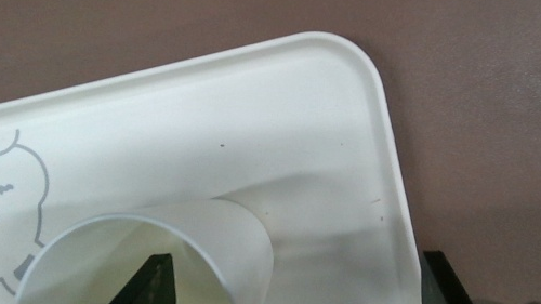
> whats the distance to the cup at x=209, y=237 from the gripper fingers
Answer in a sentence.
The gap from the gripper tips to the cup at x=209, y=237 is around 3.8 centimetres.
